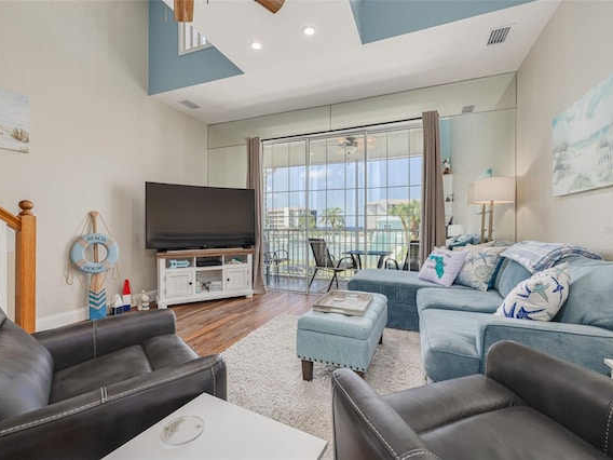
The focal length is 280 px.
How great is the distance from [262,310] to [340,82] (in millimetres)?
2988

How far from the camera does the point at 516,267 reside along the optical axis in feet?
7.38

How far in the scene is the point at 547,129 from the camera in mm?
2577

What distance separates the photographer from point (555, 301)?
57.6 inches

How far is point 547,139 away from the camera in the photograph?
2.58 meters

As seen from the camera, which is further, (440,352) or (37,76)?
(37,76)

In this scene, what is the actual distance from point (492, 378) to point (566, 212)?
70.6 inches

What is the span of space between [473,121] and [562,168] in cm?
168

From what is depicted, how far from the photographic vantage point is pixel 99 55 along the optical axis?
3197 mm

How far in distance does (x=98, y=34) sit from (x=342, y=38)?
9.21 feet

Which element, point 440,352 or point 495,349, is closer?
point 495,349

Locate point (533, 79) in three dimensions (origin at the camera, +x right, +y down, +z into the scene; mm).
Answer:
(2228, -1481, 2871)

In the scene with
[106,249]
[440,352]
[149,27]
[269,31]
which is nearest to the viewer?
[440,352]

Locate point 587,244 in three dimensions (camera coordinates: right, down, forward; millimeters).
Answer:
(1891, 99, 1980)

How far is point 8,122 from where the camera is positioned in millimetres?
2448

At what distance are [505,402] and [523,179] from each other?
2.90 meters

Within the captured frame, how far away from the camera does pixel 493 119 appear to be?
139 inches

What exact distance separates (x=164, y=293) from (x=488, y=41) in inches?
177

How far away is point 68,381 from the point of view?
111 centimetres

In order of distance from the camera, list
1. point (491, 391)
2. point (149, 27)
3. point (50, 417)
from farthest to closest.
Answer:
point (149, 27), point (491, 391), point (50, 417)

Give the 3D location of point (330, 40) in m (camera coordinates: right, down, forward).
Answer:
(0.22, -1.80, 2.71)

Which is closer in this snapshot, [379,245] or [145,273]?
[145,273]

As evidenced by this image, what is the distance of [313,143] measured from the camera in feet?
15.7
